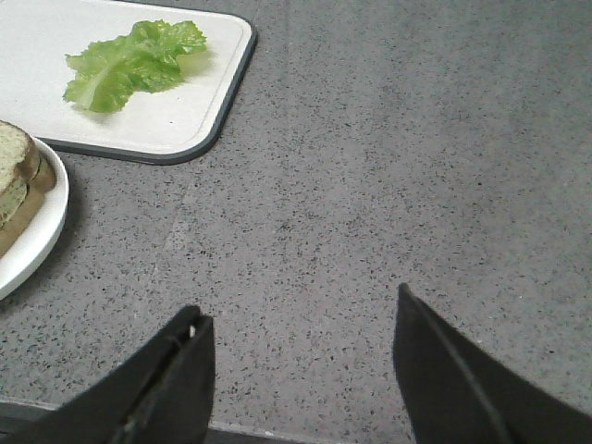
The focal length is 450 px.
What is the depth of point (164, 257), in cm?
32.2
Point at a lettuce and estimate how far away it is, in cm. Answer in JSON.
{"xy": [129, 64], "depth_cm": 43.4}
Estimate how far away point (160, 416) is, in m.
0.078
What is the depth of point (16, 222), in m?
0.313
